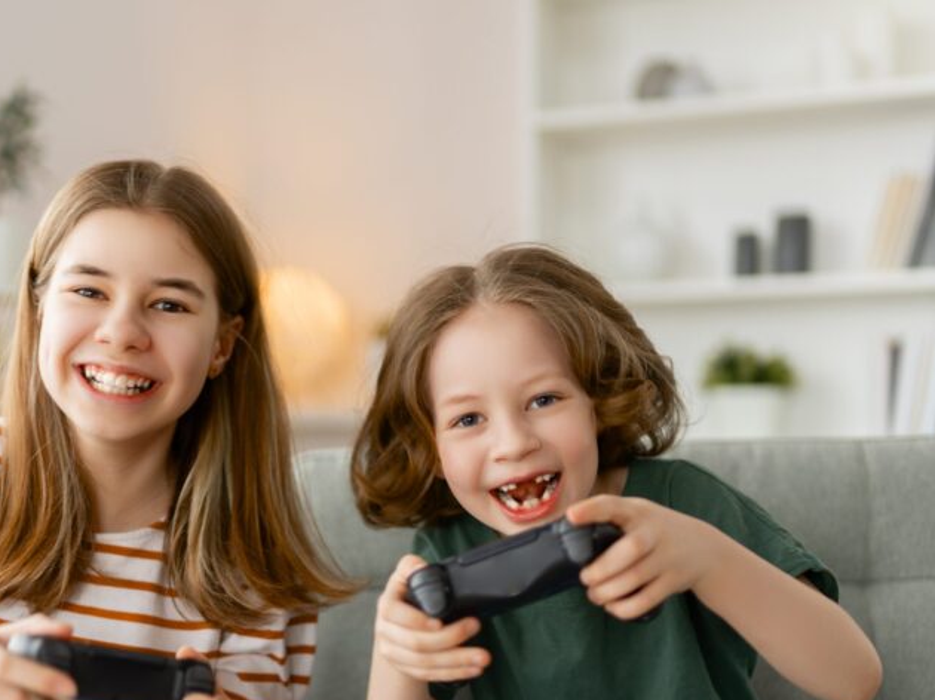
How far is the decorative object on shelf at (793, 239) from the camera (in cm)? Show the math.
Endpoints: (791, 211), (791, 274)
Actual size ~ 15.2 cm
Size in the image = 274 - 211 = 63 px
Focal length ~ 1460 px
Depth = focal length * actual size / size in the image = 1460 * 15.2 / 63 = 352.3 cm
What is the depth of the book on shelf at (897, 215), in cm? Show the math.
Endpoints: (909, 171), (883, 270)
Actual size ~ 24.2 cm
Size in the image = sqrt((909 - 883)**2 + (270 - 171)**2) = 102 px
Depth = focal length * actual size / size in the image = 1460 * 24.2 / 102 = 346.4 cm
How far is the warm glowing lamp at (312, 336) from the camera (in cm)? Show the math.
Endpoints: (291, 265), (318, 406)
Actual size ~ 38.9 cm
Size in the image = sqrt((318 - 291)**2 + (406 - 265)**2) = 144 px
Depth = focal length * actual size / size in the image = 1460 * 38.9 / 144 = 394.4 cm
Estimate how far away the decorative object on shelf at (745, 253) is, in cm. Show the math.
Endpoints: (746, 229), (746, 277)
Actual size ~ 11.8 cm
Size in the image = 277 - 229 = 48 px
Depth = focal length * actual size / size in the image = 1460 * 11.8 / 48 = 358.9 cm
